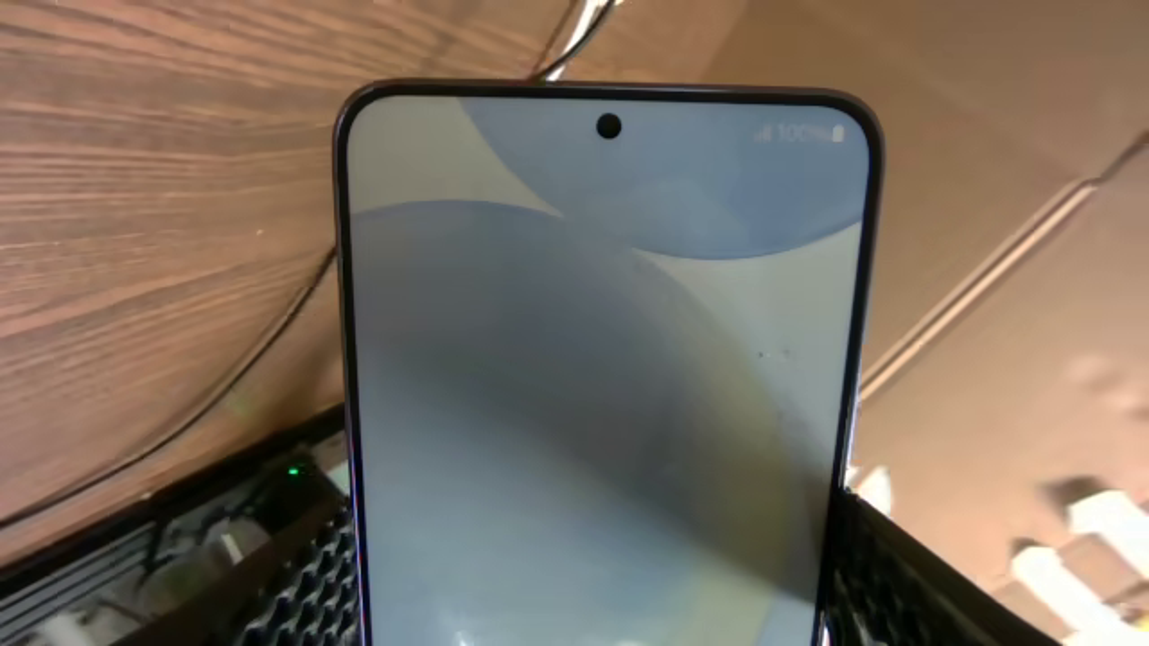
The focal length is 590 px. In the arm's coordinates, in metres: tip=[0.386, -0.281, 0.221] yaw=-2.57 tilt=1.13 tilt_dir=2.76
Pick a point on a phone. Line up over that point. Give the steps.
Phone: pixel (607, 235)
Going straight down, the gripper lands at: (570, 530)
Error right in the image ≈ 0.033 m
Error up in the image ≈ 0.027 m
Image right, in the arm's axes = (cos(yaw), sin(yaw)) = (cos(-2.57), sin(-2.57)) = (-0.841, -0.541)
Image up, in the arm's axes = (-sin(yaw), cos(yaw)) = (0.541, -0.841)
Move = error right × image right + error up × image up = 0.033 × (-0.841, -0.541) + 0.027 × (0.541, -0.841) = (-0.013, -0.041) m
New position = tip + move = (0.386, -0.281) + (-0.013, -0.041) = (0.373, -0.322) m
Distance to move = √((-0.013)² + (-0.041)²) = 0.043 m
Lined up before moving (within 0.02 m)? 0.043 ≥ 0.02, so no
